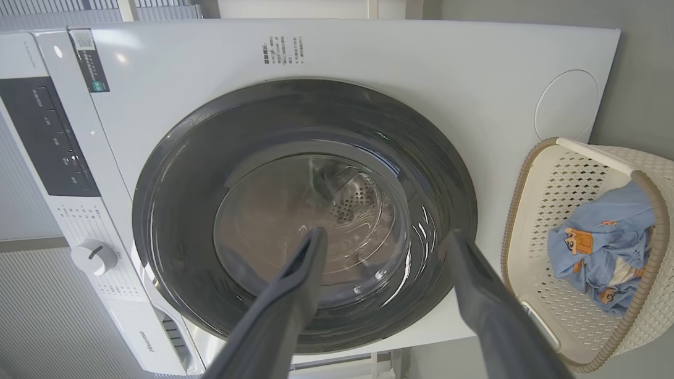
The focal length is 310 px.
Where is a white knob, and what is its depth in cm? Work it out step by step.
Pixel: (95, 256)
Endpoints: (83, 240), (105, 272)
Size in the image = √((105 − 83)² + (272 − 240)²) = 39 px
Real size ≈ 5.2 cm
Distance = focal length × real size ÷ size in the image = 310 × 5.2 ÷ 39 = 41.3 cm
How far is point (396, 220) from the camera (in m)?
0.504
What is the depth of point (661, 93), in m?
0.374
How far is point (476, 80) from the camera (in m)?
0.388
